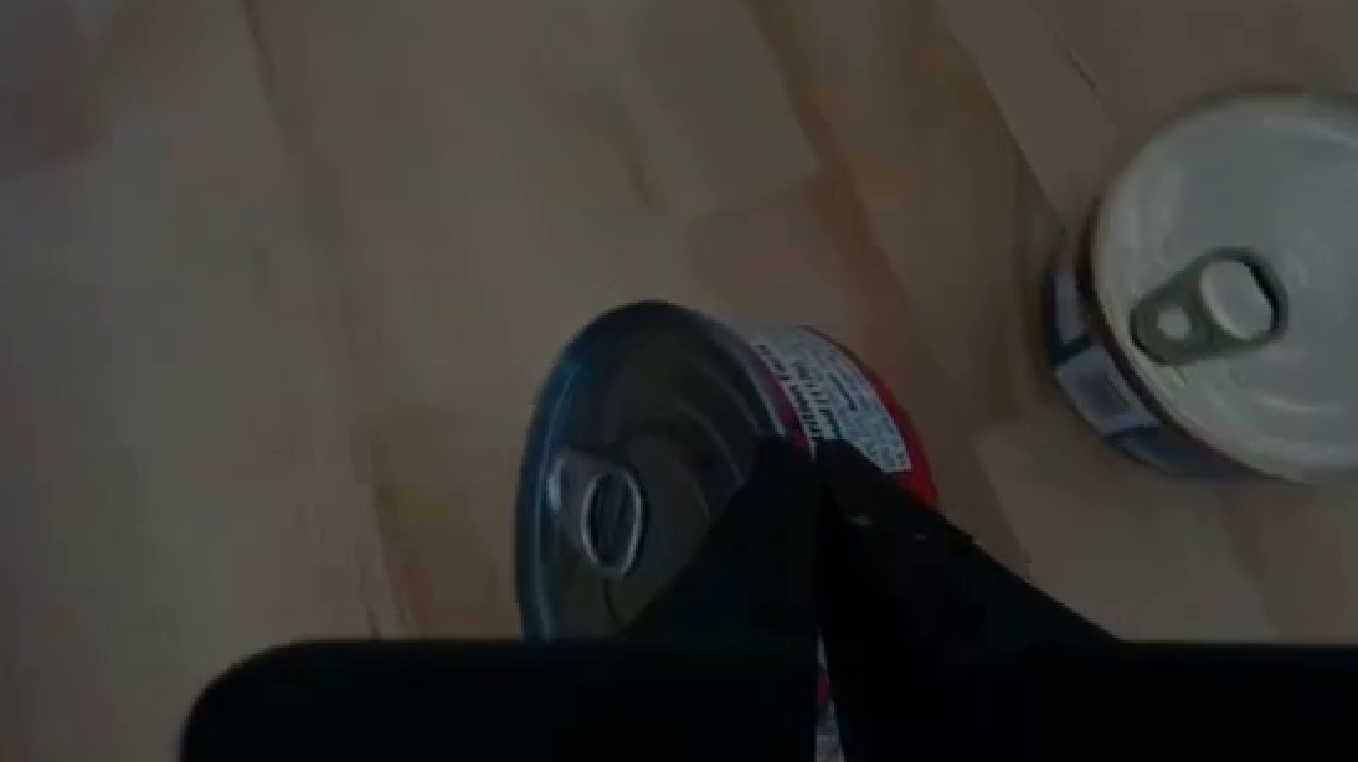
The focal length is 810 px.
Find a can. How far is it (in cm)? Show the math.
Location: (1289, 309)
Edge pixels: (1286, 95), (1286, 477)
Apparent size = 477 - 95 = 382 px
Actual size ~ 7.9 cm
Depth = focal length * actual size / apparent size = 810 * 7.9 / 382 = 16.8 cm
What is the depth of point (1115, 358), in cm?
16.1
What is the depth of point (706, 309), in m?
0.20
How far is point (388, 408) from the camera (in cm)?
20.1
